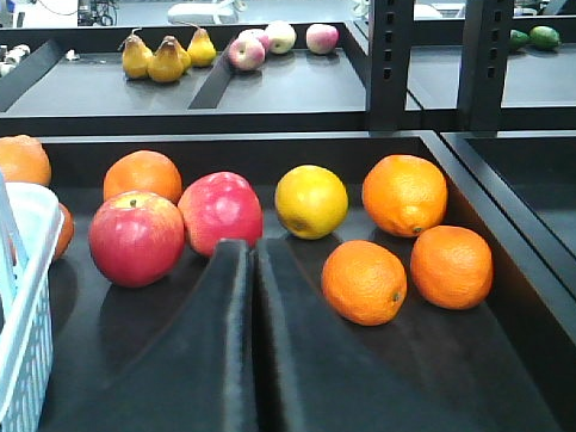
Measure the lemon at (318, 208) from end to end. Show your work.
Real span ≈ 8.4 cm
Edges: (285, 175), (337, 227)
Span in the image = √((337 - 285)² + (227 - 175)²) = 74 px
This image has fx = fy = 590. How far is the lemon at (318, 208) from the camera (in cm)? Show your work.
Distance = focal length · real span / span in the image = 590 · 8.4 / 74 = 67.0 cm
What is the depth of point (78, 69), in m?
1.460
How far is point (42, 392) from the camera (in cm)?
44.9
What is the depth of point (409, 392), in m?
0.068
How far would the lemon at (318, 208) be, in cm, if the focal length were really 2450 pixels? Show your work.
Distance = focal length · real span / span in the image = 2450 · 8.4 / 74 = 278.1 cm
